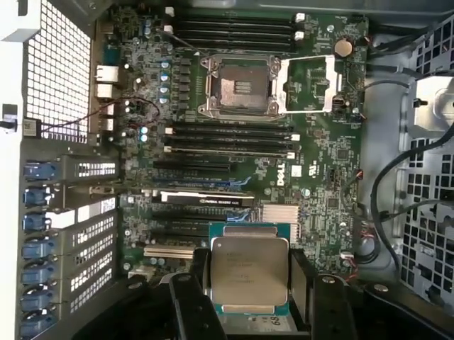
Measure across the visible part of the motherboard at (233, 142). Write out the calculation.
True size ≈ 29.5 cm
Endpoints: (108, 140), (360, 145)
Size in the image = √((360 − 108)² + (145 − 140)²) = 252 px
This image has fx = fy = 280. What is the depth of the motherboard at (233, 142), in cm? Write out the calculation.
Depth = focal length × true size / size in the image = 280 × 29.5 / 252 = 32.8 cm
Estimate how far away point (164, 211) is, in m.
0.335
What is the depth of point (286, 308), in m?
0.156
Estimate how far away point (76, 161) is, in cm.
24.3
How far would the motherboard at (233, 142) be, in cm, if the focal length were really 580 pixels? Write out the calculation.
Depth = focal length × true size / size in the image = 580 × 29.5 / 252 = 67.9 cm
